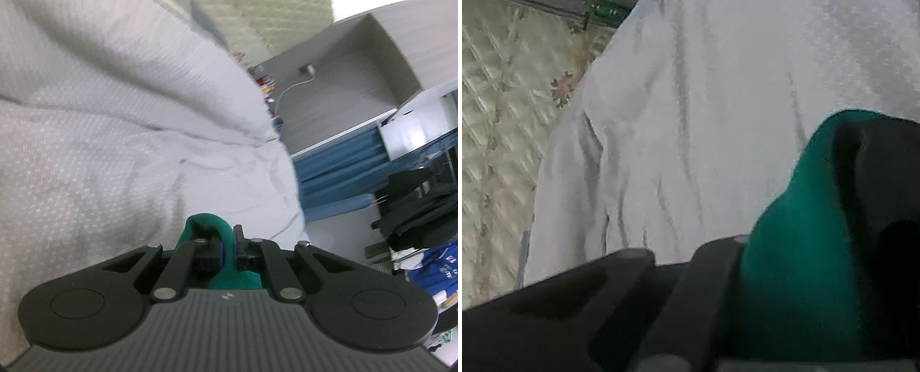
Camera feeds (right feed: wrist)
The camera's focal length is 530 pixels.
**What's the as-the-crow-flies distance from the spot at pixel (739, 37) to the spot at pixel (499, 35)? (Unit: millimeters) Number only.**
812

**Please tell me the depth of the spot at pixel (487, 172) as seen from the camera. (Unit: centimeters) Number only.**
97.8

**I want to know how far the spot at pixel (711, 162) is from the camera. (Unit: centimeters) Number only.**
40.2

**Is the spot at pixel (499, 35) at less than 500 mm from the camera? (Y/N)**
N

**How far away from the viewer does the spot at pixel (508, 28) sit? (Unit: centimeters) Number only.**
102.3

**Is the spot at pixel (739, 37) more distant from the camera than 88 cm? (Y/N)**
N

